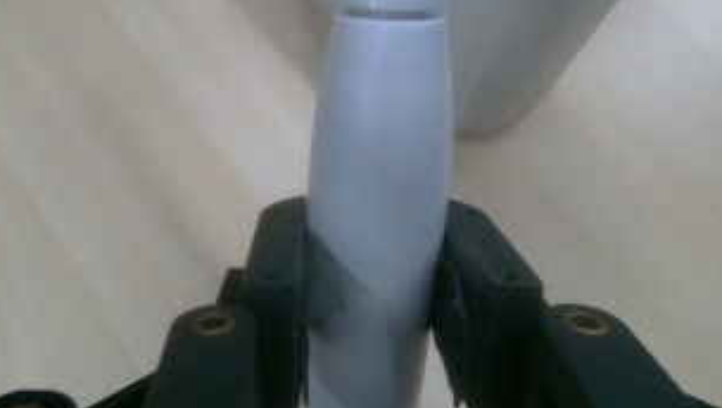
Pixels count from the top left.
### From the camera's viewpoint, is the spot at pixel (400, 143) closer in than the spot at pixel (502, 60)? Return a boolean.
true

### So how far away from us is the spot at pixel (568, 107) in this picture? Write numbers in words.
twenty-six centimetres

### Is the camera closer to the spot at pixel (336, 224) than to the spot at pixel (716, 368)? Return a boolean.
true

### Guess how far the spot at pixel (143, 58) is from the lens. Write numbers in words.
twenty-five centimetres

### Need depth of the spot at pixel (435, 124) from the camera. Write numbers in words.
eight centimetres

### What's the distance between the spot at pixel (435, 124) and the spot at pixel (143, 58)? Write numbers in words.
twenty-two centimetres

